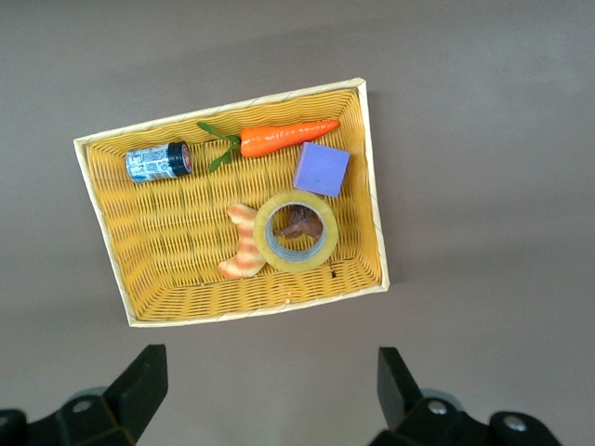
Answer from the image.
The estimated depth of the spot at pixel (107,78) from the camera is 51.7 cm.
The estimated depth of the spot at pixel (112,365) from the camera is 60.7 cm.
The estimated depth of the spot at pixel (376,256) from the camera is 50.3 cm.
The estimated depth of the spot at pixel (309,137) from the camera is 50.3 cm.
